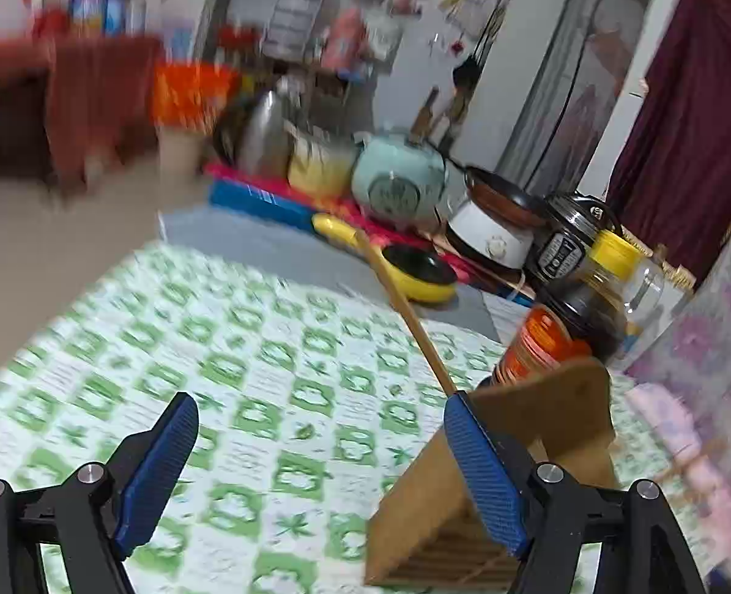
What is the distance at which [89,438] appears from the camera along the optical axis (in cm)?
22.1

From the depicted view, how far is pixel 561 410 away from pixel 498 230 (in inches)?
27.13

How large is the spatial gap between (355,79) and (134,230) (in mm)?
1335

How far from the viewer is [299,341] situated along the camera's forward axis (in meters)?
0.429

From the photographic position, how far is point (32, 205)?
45.57 inches

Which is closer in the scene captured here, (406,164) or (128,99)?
(406,164)

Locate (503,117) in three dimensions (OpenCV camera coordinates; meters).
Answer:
(0.842, -1.046, 1.943)

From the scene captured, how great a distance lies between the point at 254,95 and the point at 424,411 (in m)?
0.799

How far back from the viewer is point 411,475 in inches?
9.27

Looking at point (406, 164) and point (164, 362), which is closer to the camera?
point (164, 362)

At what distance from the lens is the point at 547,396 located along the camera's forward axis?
20.5 cm

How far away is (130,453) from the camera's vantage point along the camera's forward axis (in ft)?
0.226

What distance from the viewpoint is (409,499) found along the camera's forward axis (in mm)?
222

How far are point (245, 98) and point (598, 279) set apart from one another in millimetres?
856

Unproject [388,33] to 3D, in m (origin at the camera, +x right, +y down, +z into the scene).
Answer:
(0.177, -1.522, 1.801)

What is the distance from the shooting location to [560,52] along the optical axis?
166.9cm

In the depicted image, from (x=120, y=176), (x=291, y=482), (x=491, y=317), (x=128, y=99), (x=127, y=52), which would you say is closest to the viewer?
(x=291, y=482)

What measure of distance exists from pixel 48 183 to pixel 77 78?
0.524m

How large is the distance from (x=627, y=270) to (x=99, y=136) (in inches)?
73.47

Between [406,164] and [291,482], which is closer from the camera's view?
[291,482]

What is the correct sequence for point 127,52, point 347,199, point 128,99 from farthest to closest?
point 128,99, point 127,52, point 347,199

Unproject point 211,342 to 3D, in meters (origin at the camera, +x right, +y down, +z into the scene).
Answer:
(-0.163, 0.049, 0.374)

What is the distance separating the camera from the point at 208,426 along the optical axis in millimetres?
286
